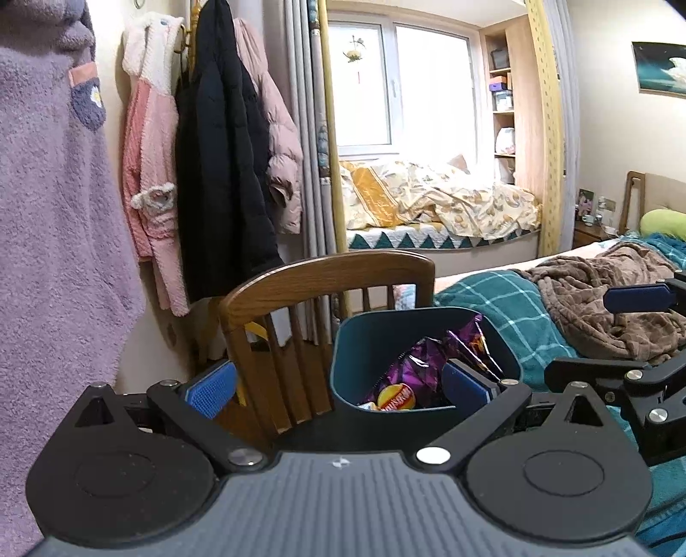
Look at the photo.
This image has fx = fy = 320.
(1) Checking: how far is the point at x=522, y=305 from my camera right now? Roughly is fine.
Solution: 27 inches.
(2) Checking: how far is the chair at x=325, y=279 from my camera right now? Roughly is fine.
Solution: 25 inches.
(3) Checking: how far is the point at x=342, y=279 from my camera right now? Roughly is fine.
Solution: 25 inches.
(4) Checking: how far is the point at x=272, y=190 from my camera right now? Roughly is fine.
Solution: 41 inches.
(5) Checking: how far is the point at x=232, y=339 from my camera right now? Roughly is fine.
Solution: 21 inches.
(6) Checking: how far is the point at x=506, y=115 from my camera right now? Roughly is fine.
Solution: 84 inches.
